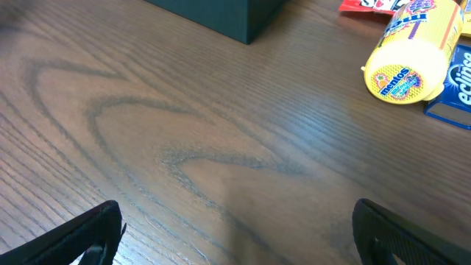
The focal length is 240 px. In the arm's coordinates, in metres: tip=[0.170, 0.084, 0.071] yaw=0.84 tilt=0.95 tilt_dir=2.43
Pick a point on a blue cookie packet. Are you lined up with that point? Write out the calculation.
Blue cookie packet: pixel (449, 107)
Going straight down, the gripper lands at: (236, 240)
Error right in the image ~ 0.175 m
Error up in the image ~ 0.099 m
Image right, in the arm's axes = (cos(yaw), sin(yaw)) = (cos(0.84), sin(0.84)) = (0.667, 0.745)
Image up, in the arm's axes = (-sin(yaw), cos(yaw)) = (-0.745, 0.667)
Move = error right * image right + error up * image up = 0.175 * (0.667, 0.745) + 0.099 * (-0.745, 0.667) = (0.043, 0.196) m
New position = tip + move = (0.170, 0.084) + (0.043, 0.196) = (0.213, 0.280) m
Length of the move = sqrt(0.043**2 + 0.196**2) = 0.201 m
Lined up (within 0.02 m)? 0.201 >= 0.02, so no
